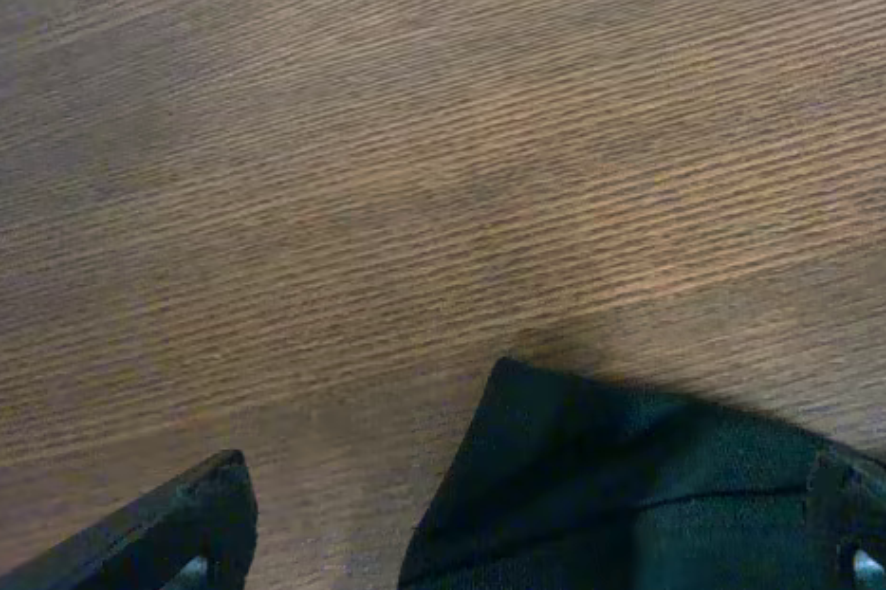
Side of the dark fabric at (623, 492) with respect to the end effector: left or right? Easy: right.
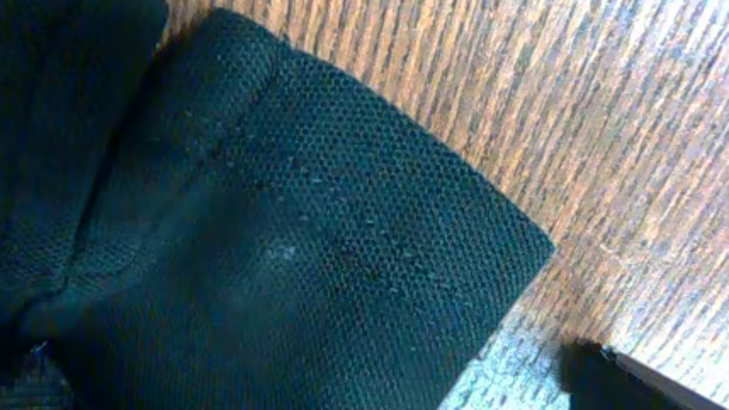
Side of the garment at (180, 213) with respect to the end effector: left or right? Easy: left.
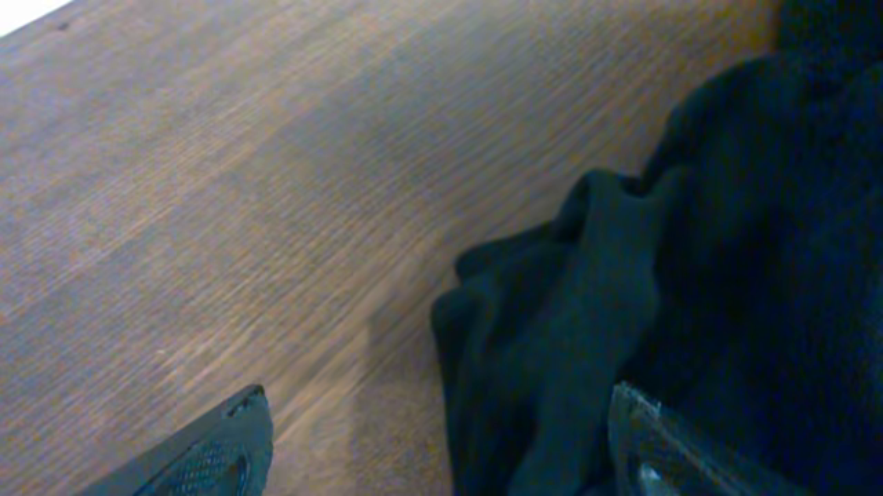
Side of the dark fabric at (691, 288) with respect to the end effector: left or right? Easy: right.
